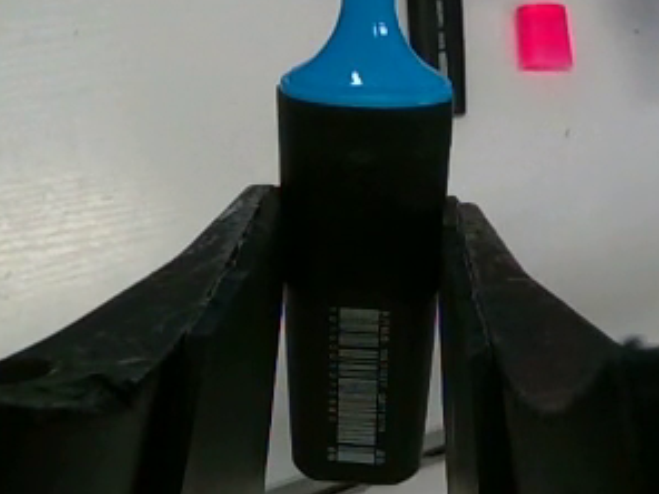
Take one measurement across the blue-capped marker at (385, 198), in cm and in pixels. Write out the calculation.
Actual size ≈ 2.6 cm
Edges: (281, 198), (444, 198)
Apparent size = 444 - 281 = 163 px
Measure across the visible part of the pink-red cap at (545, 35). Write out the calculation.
Actual size ≈ 3.3 cm
Edges: (545, 3), (545, 70)
Apparent size = 70 - 3 = 67 px
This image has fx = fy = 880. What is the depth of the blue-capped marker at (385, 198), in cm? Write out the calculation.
Depth = focal length × actual size / apparent size = 880 × 2.6 / 163 = 14.0 cm
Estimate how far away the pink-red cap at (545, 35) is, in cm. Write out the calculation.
Depth = focal length × actual size / apparent size = 880 × 3.3 / 67 = 43.3 cm
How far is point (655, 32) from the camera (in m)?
0.450
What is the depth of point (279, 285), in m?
0.102
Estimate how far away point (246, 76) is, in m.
0.385
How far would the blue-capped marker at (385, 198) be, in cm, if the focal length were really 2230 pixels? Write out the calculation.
Depth = focal length × actual size / apparent size = 2230 × 2.6 / 163 = 35.6 cm
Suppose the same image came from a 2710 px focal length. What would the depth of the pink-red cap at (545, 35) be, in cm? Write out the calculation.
Depth = focal length × actual size / apparent size = 2710 × 3.3 / 67 = 133.5 cm
